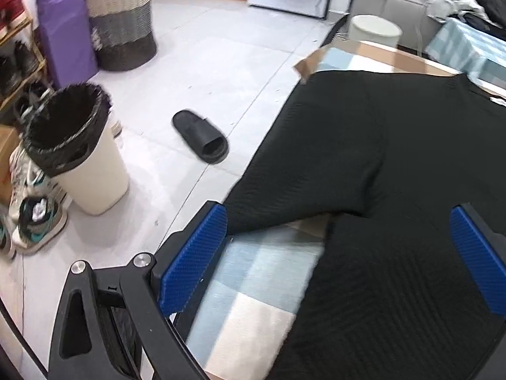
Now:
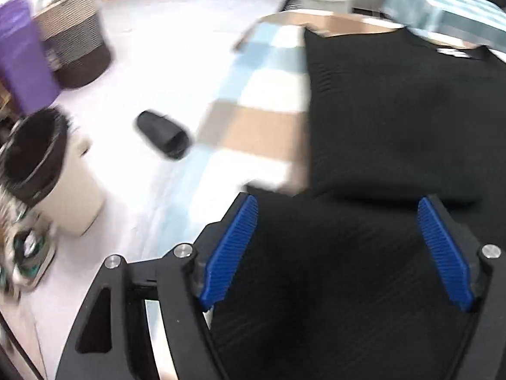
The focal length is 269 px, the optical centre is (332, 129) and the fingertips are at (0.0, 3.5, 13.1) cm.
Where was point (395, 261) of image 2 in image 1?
[424, 279]
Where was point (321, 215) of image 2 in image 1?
[353, 232]
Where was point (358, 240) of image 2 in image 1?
[387, 257]
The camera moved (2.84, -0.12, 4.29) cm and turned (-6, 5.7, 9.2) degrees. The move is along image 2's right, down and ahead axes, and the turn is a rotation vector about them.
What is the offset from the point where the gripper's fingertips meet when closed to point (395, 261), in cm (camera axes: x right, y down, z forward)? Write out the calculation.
In image 1: (424, 279)
Lens distortion: too large to triangulate
Estimated depth ≈ 17.2 cm
Right of the camera ≈ 4.5 cm
Down from the camera ≈ 9.5 cm
From the fingertips = (right, down, depth) - fingertips = (4.5, 9.5, 17.2) - (0.0, 3.5, 13.1) = (4.5, 6.0, 4.1) cm
Is that point where the fingertips would close? no
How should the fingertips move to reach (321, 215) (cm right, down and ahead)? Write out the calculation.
In image 1: (353, 232)
Lens distortion: too large to triangulate
Estimated depth ≈ 17.5 cm
Right of the camera ≈ -0.7 cm
Down from the camera ≈ 5.8 cm
From the fingertips = (right, down, depth) - fingertips = (-0.7, 5.8, 17.5) - (0.0, 3.5, 13.1) = (-0.7, 2.3, 4.4) cm
Is that point where the fingertips would close? no
